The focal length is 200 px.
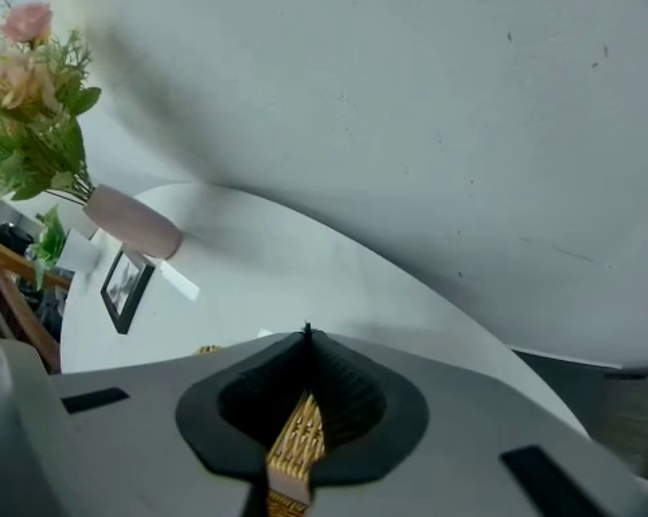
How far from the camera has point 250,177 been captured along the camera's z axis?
20.2cm

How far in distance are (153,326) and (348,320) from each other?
26.0 centimetres

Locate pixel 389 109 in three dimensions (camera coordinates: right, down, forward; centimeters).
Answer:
(3.5, -7.4, 8.4)

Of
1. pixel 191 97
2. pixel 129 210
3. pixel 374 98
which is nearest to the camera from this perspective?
pixel 374 98

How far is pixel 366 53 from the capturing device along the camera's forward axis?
0.199 feet

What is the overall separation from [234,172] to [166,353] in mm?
238

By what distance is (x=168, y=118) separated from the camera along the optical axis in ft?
0.467

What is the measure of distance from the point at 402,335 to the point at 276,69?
198mm

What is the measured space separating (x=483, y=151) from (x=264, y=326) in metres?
0.211

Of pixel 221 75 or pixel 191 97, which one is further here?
pixel 191 97

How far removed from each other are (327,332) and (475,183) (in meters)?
0.154

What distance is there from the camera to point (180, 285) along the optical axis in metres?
0.234

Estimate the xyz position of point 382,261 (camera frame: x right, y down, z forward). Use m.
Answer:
(0.052, 0.003, 0.180)

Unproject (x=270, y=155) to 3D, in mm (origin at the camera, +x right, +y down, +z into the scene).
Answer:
(-44, -87, 153)

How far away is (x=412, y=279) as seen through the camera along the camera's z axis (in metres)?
0.167

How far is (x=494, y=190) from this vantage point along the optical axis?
0.331ft

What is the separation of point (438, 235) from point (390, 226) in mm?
44

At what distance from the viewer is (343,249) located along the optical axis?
0.193m

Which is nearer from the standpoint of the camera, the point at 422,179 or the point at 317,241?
the point at 422,179

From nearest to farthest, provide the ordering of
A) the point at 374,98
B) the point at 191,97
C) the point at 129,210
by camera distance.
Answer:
the point at 374,98, the point at 191,97, the point at 129,210

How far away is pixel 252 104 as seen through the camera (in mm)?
107

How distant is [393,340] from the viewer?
0.154m

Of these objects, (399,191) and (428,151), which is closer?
(428,151)
